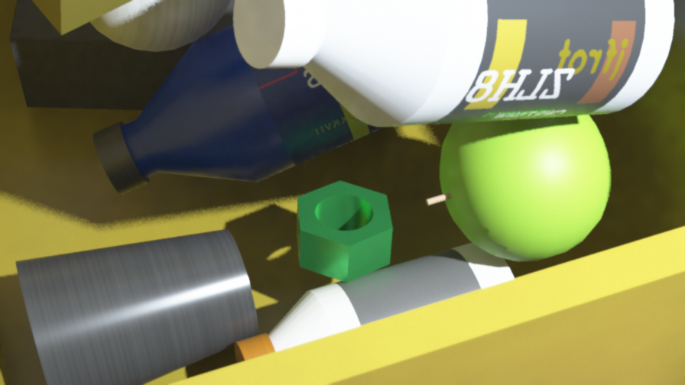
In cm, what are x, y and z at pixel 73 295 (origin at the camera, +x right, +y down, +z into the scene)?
(-10.4, 4.0, 44.8)

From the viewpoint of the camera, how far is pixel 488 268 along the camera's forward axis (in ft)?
1.579

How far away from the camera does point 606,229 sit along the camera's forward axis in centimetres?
53.8

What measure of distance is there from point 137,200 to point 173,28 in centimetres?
10.7

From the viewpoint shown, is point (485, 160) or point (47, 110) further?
point (47, 110)

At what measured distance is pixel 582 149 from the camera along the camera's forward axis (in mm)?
446

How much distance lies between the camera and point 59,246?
1.754ft

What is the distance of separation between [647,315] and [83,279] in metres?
0.232

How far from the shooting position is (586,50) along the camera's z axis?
384 mm

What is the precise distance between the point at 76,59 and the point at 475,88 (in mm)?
251

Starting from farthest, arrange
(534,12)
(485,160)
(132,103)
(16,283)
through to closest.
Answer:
(132,103), (16,283), (485,160), (534,12)

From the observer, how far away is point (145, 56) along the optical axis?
546 mm

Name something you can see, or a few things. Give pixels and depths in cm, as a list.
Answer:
- cup [137,308]: 45.2 cm
- nut [343,247]: 47.0 cm

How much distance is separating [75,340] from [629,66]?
0.230 metres

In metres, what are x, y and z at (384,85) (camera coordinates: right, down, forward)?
(0.013, -0.033, 0.356)

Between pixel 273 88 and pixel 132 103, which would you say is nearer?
pixel 273 88

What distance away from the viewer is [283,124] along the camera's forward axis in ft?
1.584

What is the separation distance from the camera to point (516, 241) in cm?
45.3
